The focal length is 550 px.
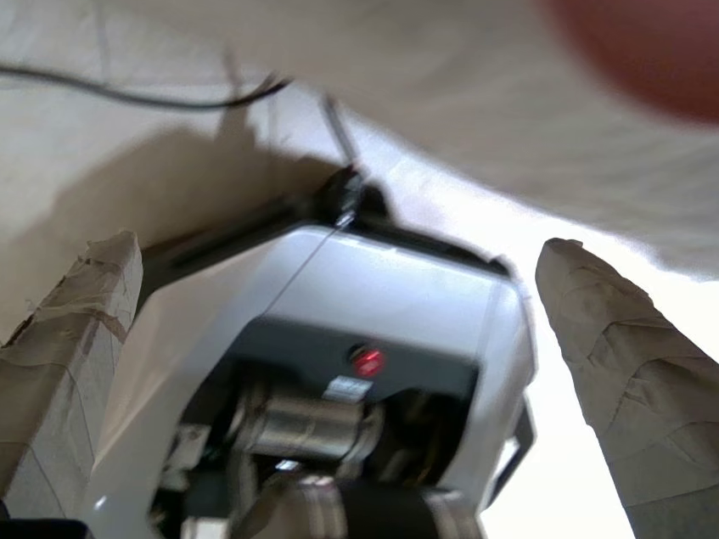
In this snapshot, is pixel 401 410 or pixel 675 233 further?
pixel 401 410

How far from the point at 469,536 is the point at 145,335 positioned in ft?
1.058

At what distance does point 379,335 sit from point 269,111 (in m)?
0.301

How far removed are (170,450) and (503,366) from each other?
365 millimetres

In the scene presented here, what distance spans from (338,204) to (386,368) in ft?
0.587

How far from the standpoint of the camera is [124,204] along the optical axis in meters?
0.642

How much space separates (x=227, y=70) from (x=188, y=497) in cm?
49.2

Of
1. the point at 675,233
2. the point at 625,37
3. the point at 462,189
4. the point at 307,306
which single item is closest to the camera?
the point at 625,37

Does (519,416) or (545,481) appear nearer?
(519,416)

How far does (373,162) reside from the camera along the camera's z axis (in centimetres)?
71.5

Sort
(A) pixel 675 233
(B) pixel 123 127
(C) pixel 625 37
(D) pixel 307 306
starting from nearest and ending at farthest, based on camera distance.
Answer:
(C) pixel 625 37
(A) pixel 675 233
(D) pixel 307 306
(B) pixel 123 127

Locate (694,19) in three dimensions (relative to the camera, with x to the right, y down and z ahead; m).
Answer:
(0.109, -0.082, 0.196)

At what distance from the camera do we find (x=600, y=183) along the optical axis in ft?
0.822

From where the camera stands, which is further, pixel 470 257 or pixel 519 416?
pixel 519 416

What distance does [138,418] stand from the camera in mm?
500

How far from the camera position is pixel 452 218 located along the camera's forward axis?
0.789 metres

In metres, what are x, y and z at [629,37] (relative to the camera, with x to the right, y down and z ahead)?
(0.087, -0.076, 0.192)

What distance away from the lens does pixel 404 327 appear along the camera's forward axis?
0.535m

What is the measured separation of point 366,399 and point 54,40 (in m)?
0.494

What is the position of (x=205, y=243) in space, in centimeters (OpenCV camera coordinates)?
(-13.5, -2.3, 47.4)

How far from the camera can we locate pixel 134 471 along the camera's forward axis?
1.759 feet

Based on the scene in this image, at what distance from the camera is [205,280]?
18.12 inches

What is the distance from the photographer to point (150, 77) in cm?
58.8
